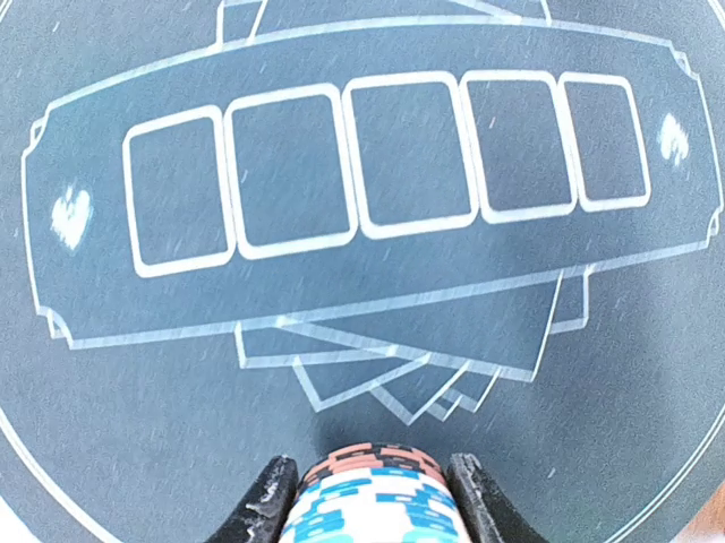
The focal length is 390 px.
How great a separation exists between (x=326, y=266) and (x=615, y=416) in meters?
0.120

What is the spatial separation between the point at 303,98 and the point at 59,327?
113mm

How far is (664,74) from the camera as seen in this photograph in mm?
109

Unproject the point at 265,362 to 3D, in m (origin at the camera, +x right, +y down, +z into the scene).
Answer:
(-0.030, 0.028, 0.109)

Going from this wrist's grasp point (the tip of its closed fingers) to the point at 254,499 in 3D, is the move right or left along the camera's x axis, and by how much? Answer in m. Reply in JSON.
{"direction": "left", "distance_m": 0.025}

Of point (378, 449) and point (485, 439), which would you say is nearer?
point (378, 449)

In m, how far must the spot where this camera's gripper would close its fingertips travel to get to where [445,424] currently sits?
0.032

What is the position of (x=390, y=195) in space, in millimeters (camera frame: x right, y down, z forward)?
(6, -21, 107)

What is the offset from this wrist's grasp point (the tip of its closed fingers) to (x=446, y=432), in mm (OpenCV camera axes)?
(24, -2, 21)

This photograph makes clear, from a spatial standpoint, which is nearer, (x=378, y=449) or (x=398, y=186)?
(x=378, y=449)

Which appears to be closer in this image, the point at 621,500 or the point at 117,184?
the point at 117,184

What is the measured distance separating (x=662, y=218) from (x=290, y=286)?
0.436 ft

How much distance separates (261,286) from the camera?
107mm

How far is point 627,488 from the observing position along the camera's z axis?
12.1 cm

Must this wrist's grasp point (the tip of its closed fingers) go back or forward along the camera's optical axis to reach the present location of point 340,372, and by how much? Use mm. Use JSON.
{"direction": "forward", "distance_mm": 18}

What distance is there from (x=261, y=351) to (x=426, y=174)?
7.0cm

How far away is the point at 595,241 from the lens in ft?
0.366

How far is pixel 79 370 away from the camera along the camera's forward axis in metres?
0.105

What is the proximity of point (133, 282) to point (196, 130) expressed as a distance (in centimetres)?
5.0

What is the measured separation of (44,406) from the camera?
105 millimetres

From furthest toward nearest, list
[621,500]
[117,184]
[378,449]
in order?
[621,500], [117,184], [378,449]

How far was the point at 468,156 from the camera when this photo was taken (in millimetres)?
107

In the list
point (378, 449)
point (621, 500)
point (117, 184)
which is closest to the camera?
point (378, 449)

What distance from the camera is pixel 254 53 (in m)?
0.101

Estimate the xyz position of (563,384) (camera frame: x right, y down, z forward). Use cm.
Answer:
(6.6, 3.9, 11.5)

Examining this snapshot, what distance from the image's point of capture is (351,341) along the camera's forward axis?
0.109 metres

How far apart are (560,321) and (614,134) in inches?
2.69
